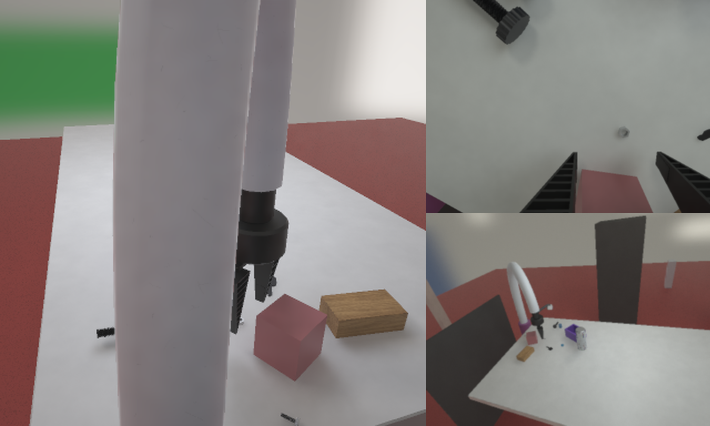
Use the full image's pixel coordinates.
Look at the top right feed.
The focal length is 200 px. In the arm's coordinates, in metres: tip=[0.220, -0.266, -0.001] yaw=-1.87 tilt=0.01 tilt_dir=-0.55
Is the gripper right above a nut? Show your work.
Nut: pixel (625, 134)
Where the gripper would land: (612, 144)
Gap right in the image ≈ 0.012 m
Gap up in the image ≈ 0.012 m
Image right, in the arm's axes = (cos(yaw), sin(yaw)) = (cos(-1.87), sin(-1.87)) = (-0.295, -0.956)
Image up, in the arm's axes = (-sin(yaw), cos(yaw)) = (0.956, -0.295)
Move = gap right * image right + gap up * image up = 0.012 * (-0.295, -0.956) + 0.012 * (0.956, -0.295) = (0.008, -0.015) m
Goal = tip + move = (0.220, -0.266) + (0.008, -0.015) = (0.228, -0.281) m
Distance to move = sqrt(0.008^2 + (-0.015)^2) = 0.017 m
Lined up (within 0.02 m)? 0.017 < 0.02, so yes
